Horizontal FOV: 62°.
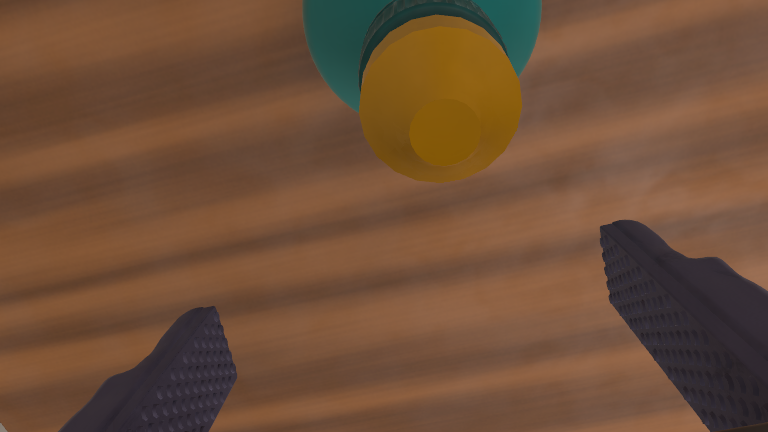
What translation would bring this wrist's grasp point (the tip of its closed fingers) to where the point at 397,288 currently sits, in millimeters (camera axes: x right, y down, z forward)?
(0, 16, 180)

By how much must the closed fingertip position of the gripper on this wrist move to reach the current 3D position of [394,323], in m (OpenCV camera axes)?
(-0.001, 0.038, 0.192)

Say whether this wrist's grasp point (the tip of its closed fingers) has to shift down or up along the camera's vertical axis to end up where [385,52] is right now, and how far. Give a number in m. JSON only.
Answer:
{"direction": "up", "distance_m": 0.054}

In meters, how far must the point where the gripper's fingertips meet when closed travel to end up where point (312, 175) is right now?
0.16

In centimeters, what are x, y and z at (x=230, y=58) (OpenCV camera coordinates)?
(-7.3, -7.4, 30.2)

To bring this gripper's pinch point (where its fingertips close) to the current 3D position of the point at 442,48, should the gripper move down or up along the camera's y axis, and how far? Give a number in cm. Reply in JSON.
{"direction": "up", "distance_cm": 5.4}

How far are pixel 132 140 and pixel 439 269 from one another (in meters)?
0.17

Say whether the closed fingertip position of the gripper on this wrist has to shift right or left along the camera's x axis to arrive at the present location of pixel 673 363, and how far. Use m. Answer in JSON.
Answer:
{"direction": "right", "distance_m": 0.053}

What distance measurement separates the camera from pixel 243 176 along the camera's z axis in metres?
0.33

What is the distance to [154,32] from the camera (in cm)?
29.6

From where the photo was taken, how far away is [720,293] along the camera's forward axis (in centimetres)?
12.0

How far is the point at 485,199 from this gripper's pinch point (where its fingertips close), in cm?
16.3

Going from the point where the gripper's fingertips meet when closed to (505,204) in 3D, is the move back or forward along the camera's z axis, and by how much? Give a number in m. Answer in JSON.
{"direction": "forward", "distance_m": 0.154}

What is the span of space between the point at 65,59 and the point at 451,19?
25.1 cm

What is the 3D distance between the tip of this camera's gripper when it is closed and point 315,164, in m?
0.16

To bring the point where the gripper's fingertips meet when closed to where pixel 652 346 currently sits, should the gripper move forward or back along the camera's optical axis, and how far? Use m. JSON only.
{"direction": "back", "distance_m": 0.036}

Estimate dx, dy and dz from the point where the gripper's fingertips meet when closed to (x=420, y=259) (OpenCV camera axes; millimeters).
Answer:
(13, -1, 170)

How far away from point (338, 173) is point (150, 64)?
10.4 centimetres

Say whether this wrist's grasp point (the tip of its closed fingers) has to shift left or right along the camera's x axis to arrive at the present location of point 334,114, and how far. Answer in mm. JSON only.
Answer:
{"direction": "left", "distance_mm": 32}

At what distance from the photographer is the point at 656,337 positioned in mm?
140
